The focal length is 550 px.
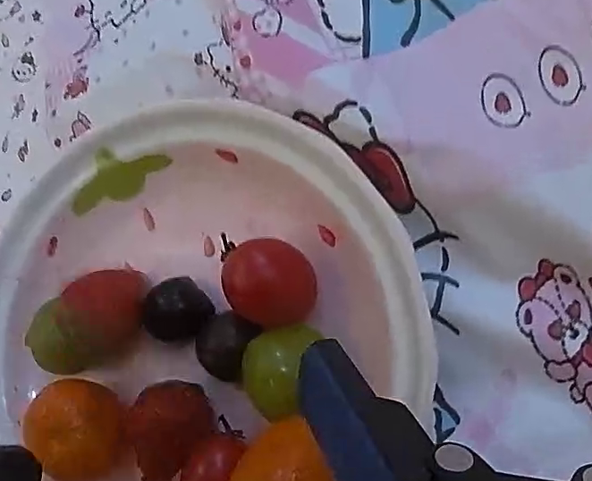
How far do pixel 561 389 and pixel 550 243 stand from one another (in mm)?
42

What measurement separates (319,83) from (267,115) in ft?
0.07

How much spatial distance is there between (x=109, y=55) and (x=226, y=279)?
0.12m

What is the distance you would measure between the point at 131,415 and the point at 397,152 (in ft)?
0.42

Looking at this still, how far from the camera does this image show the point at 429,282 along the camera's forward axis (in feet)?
0.56

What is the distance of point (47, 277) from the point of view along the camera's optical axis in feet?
0.75

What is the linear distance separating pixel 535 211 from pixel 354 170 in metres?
0.06

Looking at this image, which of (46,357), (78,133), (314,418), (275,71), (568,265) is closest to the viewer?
(314,418)

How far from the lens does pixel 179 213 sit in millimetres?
219

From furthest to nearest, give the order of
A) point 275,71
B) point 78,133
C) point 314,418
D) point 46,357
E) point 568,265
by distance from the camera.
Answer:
1. point 78,133
2. point 46,357
3. point 275,71
4. point 568,265
5. point 314,418

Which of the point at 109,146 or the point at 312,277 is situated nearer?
the point at 312,277

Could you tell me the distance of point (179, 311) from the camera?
198 millimetres

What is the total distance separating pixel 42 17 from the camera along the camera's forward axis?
0.27 meters

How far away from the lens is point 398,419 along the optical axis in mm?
97

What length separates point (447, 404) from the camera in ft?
0.54

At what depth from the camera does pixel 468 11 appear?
0.547 ft

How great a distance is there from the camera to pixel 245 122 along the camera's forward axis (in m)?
0.19

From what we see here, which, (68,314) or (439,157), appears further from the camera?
(68,314)

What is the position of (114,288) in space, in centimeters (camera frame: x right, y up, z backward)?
(-6.6, -1.8, -19.4)

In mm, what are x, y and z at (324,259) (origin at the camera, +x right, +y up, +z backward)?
(10, -7, -191)

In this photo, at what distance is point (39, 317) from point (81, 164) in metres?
0.07

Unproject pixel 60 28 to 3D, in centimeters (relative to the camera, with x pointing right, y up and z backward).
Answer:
(-12.0, 11.4, -25.7)

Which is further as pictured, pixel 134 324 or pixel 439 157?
pixel 134 324
